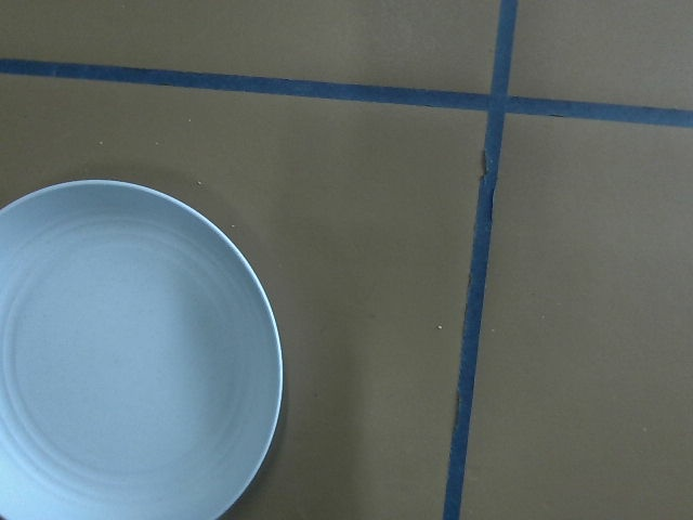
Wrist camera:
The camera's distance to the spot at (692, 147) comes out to 297 millimeters.
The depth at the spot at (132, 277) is 316 millimeters.
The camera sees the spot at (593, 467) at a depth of 307 millimeters.
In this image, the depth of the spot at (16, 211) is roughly 301 millimeters.
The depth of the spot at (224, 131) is 316 millimeters.
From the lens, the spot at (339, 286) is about 314 millimeters away.
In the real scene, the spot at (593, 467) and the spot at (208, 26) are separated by 366 millimeters, point to point.
